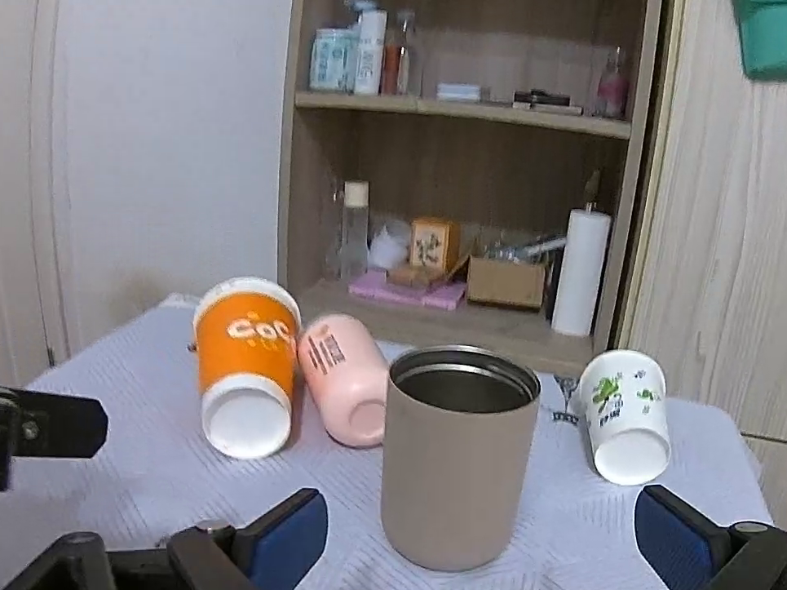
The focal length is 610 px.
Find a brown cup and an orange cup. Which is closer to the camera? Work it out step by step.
Brown cup: at (452, 479), depth ≈ 27.7 cm
Orange cup: at (248, 321), depth ≈ 40.2 cm
Comparison: 27.7 < 40.2
Closer to the camera: brown cup
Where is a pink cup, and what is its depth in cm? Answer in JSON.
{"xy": [343, 365], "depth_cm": 38.9}
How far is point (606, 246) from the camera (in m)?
0.820
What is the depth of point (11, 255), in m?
1.101
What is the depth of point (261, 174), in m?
1.163
